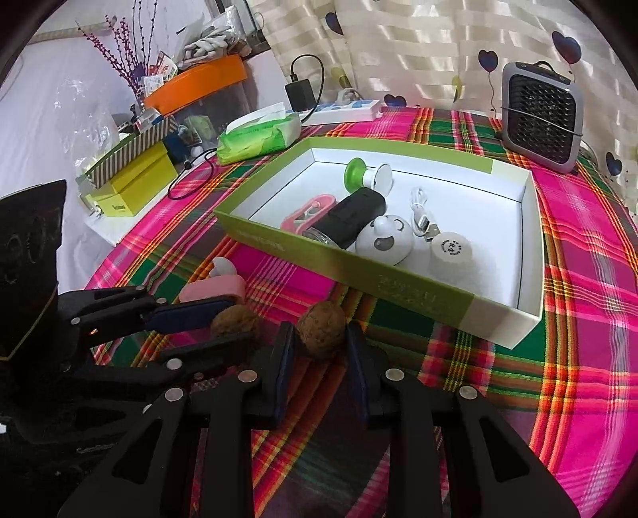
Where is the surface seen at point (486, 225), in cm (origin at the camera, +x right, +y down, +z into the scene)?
(13.1, -3.3, 15.5)

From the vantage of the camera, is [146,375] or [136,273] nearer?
[146,375]

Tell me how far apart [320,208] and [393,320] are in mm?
104

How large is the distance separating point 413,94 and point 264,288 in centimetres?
46.6

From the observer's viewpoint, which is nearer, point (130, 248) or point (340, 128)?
point (130, 248)

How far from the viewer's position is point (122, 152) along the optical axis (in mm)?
309

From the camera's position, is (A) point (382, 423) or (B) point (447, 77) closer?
(A) point (382, 423)

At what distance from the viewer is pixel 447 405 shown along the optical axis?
2.51 inches

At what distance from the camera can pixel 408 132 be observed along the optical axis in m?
0.30

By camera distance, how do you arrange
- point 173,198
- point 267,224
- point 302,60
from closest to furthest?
point 267,224
point 173,198
point 302,60

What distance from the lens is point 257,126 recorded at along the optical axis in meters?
0.34

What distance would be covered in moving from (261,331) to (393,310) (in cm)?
8.2

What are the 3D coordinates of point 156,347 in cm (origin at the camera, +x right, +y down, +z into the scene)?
(-12.9, 6.4, 15.9)

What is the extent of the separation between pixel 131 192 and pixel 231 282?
0.40 meters

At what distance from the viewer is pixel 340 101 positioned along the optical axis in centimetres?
38.6

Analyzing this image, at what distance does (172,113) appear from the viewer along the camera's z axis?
1.370 feet

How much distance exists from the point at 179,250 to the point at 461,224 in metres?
0.27

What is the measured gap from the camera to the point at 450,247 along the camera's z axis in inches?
5.09

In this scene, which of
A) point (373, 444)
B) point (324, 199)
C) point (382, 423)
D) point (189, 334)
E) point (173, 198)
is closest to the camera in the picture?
point (382, 423)

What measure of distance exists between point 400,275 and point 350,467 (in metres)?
0.10

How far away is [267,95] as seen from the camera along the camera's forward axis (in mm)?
520

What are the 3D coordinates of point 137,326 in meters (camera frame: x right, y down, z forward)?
(-0.112, 0.037, 0.119)

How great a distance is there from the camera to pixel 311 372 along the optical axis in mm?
124
